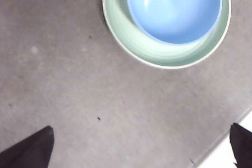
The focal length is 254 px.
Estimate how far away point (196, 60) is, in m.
0.391
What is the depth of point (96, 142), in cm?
37.4
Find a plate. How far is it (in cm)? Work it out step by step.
Location: (127, 33)
Edge pixels: (102, 3), (231, 3)
Apparent size = 231 - 102 = 129 px
Actual size ~ 20.4 cm
Depth = focal length * actual size / apparent size = 254 * 20.4 / 129 = 40.2 cm
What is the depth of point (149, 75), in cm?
39.6
